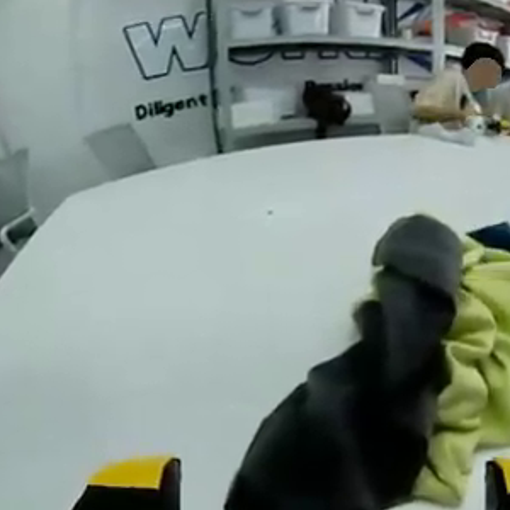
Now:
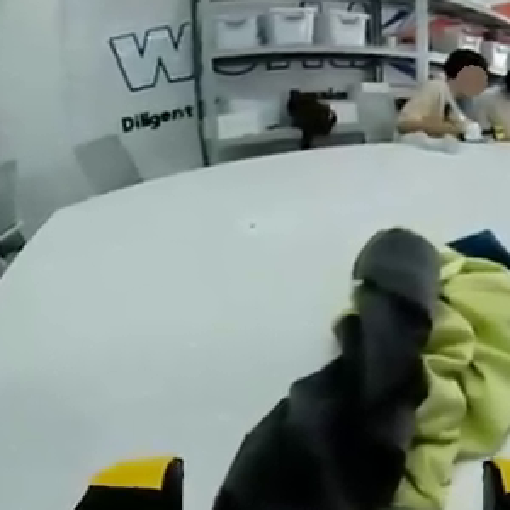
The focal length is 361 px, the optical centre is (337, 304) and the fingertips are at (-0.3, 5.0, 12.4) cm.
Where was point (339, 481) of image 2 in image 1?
[359, 468]
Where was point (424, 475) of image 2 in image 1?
[444, 463]
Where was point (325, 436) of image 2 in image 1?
[346, 421]
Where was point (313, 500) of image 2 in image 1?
[332, 487]
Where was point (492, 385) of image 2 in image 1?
out of view
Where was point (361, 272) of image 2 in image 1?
[381, 258]
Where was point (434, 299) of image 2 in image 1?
[456, 285]
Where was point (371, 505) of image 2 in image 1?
[391, 493]
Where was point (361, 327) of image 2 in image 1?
[382, 312]
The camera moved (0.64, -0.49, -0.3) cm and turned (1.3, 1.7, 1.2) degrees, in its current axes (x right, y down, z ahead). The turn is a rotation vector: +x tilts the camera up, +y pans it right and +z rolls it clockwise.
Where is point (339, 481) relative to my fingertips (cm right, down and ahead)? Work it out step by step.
In image 1: (359, 468)
Lens distortion: too large to triangulate
Depth: about 16.4 cm
Right of the camera: about 0.1 cm
Down from the camera: about 8.8 cm
Offset = (right, down, depth) - fingertips = (0.1, 8.8, 16.4) - (-0.3, 5.0, 12.4) = (0.4, 3.8, 4.0) cm
Would the fingertips close on that exact spot? no
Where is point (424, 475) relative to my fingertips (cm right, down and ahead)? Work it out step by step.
In image 1: (444, 463)
Lens distortion: too large to triangulate
Depth: about 17.6 cm
Right of the camera: about 4.7 cm
Down from the camera: about 9.2 cm
Offset = (right, down, depth) - fingertips = (4.7, 9.2, 17.6) - (-0.3, 5.0, 12.4) = (5.0, 4.2, 5.2) cm
Would the fingertips close on that exact spot? no
